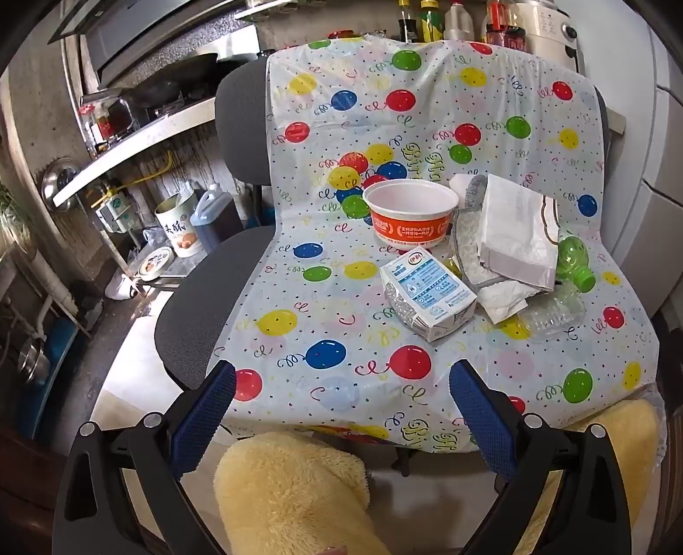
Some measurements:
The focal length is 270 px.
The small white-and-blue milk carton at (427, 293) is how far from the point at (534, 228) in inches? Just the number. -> 7.3
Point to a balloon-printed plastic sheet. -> (339, 297)
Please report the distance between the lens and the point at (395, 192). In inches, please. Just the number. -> 17.3
